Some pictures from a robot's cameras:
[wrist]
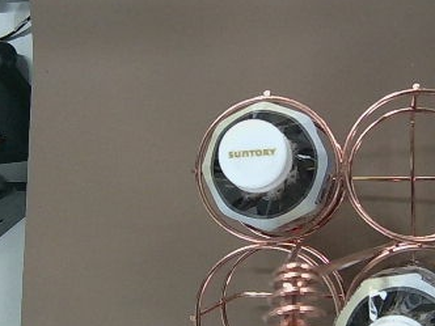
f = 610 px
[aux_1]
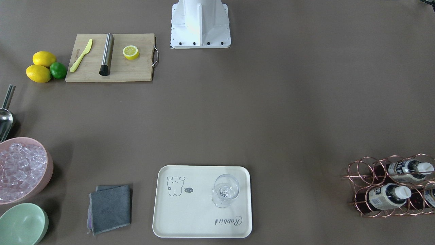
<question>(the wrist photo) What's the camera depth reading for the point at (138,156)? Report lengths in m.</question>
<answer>The camera sees the point at (138,156) at a depth of 0.503 meters.</answer>
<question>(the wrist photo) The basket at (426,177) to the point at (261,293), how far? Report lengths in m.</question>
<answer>Measured in 3D, the distance from the basket at (426,177) to the point at (261,293) is 0.157 meters.</answer>
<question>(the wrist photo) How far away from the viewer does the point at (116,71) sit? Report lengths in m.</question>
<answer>From where the picture was taken, the point at (116,71) is about 0.510 meters away.</answer>
